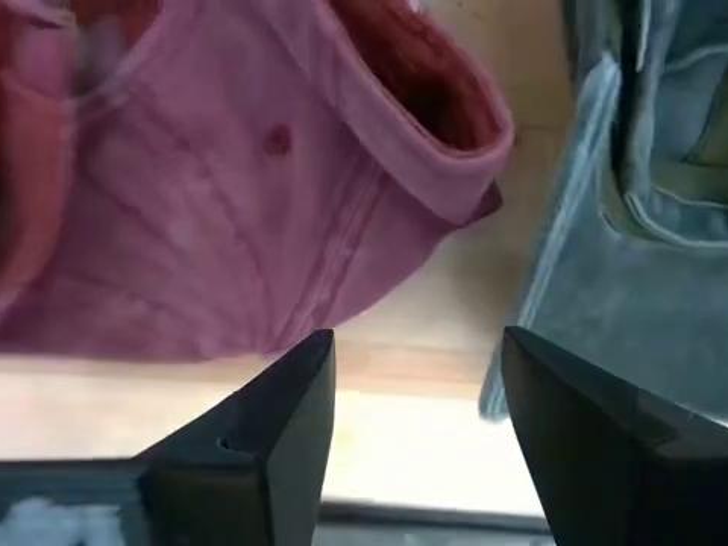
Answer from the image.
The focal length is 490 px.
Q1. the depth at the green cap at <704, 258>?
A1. 0.162 m

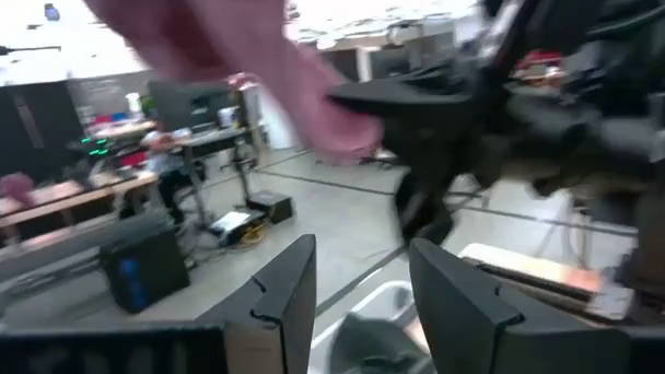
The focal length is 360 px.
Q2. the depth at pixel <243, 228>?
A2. 3.232 m

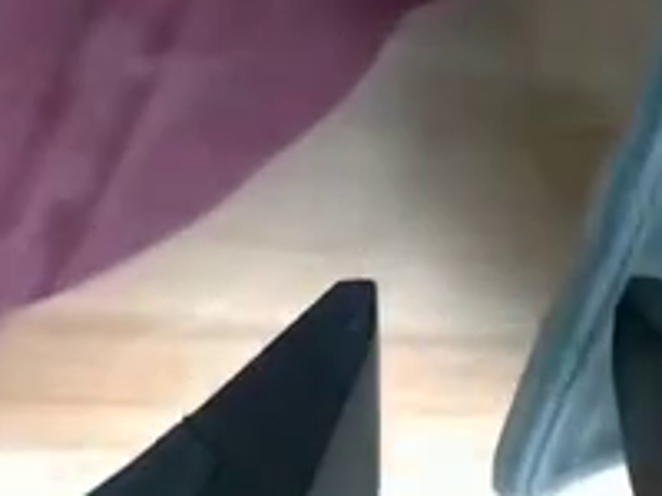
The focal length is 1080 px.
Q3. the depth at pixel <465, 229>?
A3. 0.160 m

